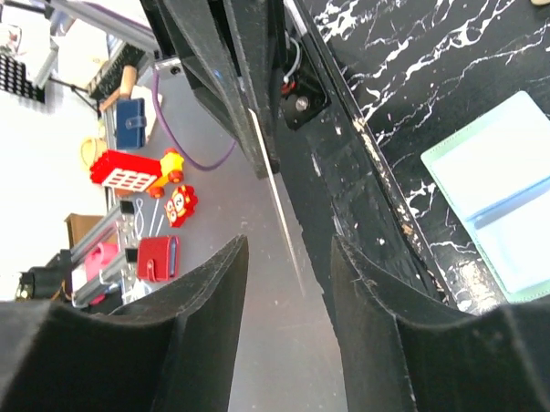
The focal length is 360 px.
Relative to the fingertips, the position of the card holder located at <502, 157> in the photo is higher.
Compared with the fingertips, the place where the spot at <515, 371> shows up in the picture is lower.
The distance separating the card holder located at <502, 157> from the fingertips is 254 mm.
